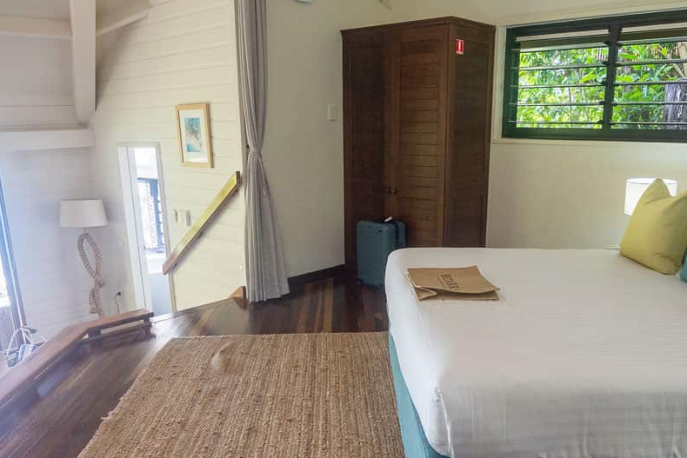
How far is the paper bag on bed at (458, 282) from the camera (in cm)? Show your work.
Edge pixels: (411, 285), (493, 284)
Physical size ≈ 32.7 cm
Apparent size = √((493 − 411)² + (285 − 284)²) = 82 px
Focal length ≈ 580 px
Depth = focal length × physical size / apparent size = 580 × 32.7 / 82 = 231.3 cm
